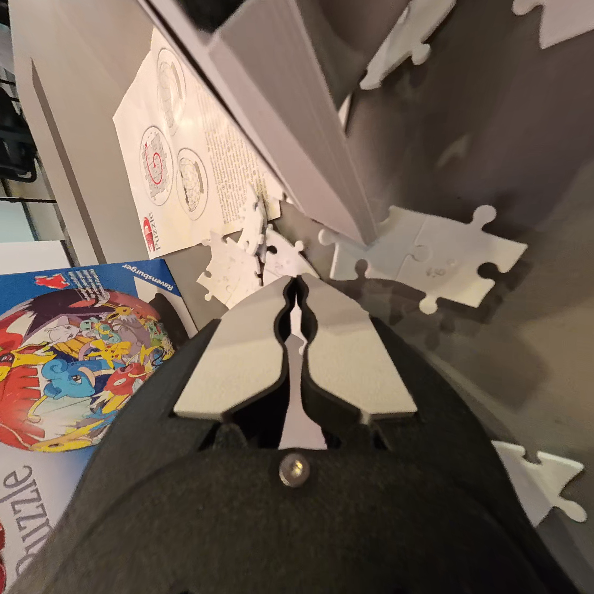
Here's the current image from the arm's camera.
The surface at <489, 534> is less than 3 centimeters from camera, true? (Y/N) N
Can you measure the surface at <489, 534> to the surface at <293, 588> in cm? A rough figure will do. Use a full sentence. The estimated distance from the surface at <293, 588> to the surface at <489, 534> is 3 centimeters.
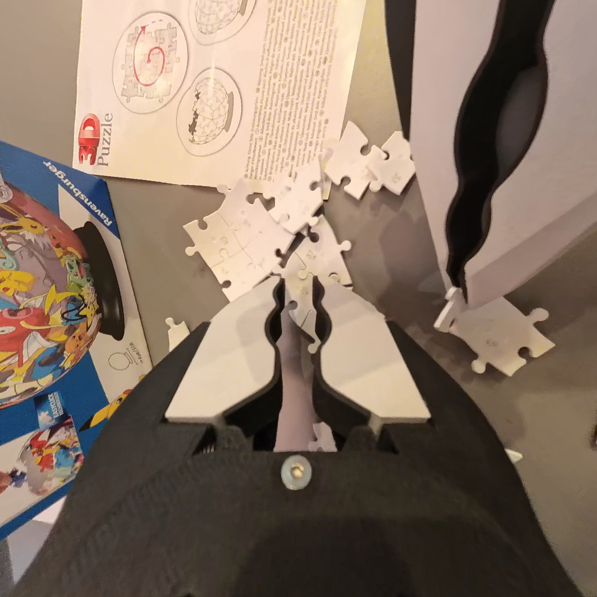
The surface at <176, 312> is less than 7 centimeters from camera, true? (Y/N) N
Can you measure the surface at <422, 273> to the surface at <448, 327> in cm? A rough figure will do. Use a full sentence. The estimated distance from the surface at <448, 327> to the surface at <422, 273> is 4 centimeters.
